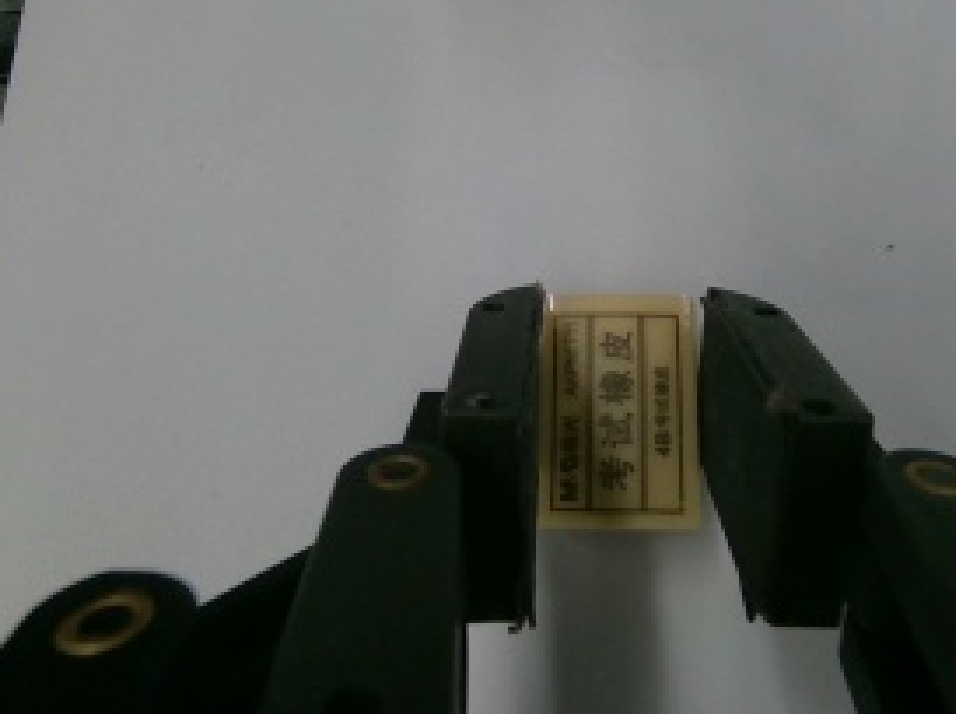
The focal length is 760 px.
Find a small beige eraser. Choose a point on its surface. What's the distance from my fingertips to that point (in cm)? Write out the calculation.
Where the fingertips would meet: pixel (604, 352), depth ≈ 11.2 cm
Small beige eraser: pixel (621, 460), depth ≈ 9.4 cm
Forward = object depth - fingertip depth = 9.4 - 11.2 = -1.8 cm
Right of the fingertips ≈ 0.1 cm
Down from the fingertips ≈ 1.2 cm
Distance = sqrt(forward^2 + right^2 + down^2) = sqrt((-1.8)^2 + 0.1^2 + 1.2^2) = 2.2 cm
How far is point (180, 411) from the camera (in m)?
0.127
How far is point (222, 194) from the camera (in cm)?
13.9
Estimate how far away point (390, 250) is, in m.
0.132
